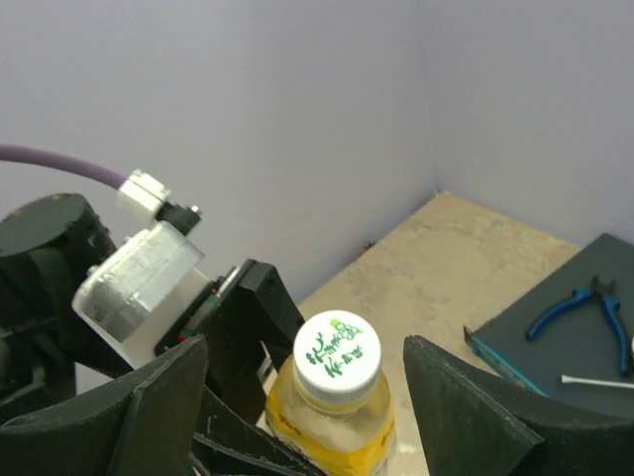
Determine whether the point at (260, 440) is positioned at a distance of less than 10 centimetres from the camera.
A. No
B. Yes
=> A
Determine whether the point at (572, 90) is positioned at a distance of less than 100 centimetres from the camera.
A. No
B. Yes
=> B
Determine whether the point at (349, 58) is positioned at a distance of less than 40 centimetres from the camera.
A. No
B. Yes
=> A
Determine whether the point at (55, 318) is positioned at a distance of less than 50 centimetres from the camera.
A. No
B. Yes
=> B
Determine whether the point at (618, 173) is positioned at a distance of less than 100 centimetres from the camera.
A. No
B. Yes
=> B
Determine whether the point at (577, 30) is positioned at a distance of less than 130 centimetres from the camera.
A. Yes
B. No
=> A
